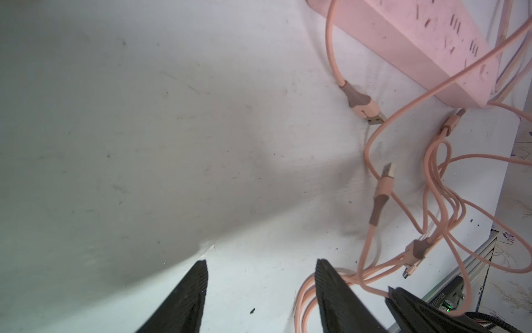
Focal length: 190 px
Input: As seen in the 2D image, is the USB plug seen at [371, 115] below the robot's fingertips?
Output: no
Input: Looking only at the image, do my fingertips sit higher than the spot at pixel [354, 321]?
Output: yes
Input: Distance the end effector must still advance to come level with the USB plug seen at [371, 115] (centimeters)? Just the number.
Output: 7.4
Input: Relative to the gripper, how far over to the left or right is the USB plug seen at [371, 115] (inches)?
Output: right 3.1
